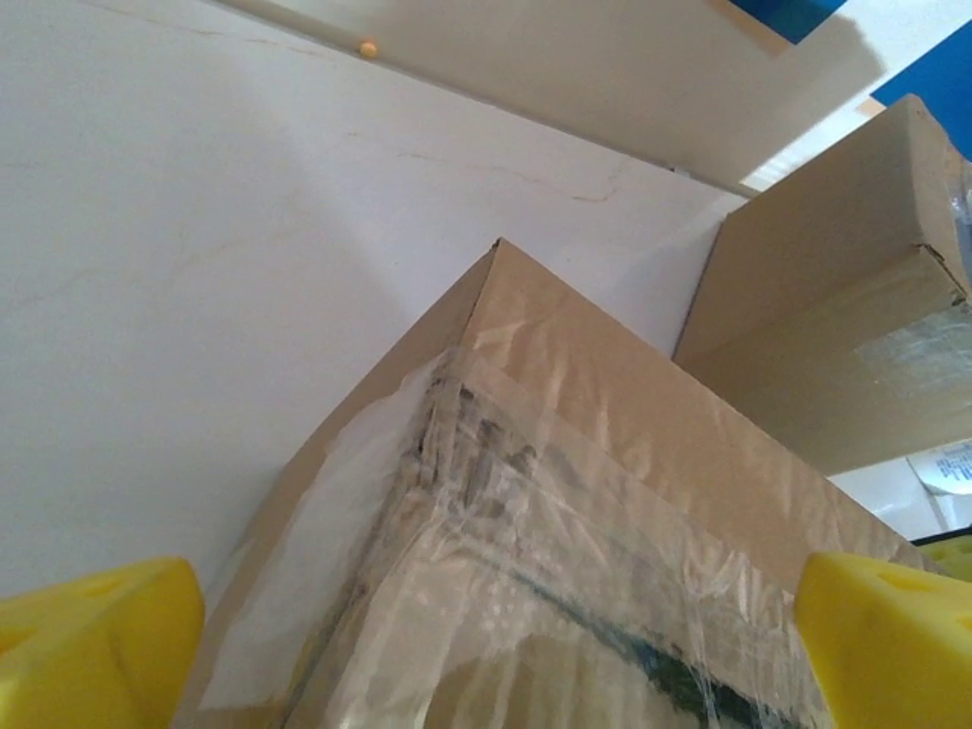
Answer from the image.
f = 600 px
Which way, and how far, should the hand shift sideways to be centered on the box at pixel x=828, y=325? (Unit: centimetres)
right by 19.3
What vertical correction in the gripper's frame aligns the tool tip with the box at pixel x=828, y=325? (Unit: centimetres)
down by 5.6
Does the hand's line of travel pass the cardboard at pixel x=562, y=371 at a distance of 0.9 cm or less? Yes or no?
no
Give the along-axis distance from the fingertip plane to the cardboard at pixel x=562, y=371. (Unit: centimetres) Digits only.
4.3
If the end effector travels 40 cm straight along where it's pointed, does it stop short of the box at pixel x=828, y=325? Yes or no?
no
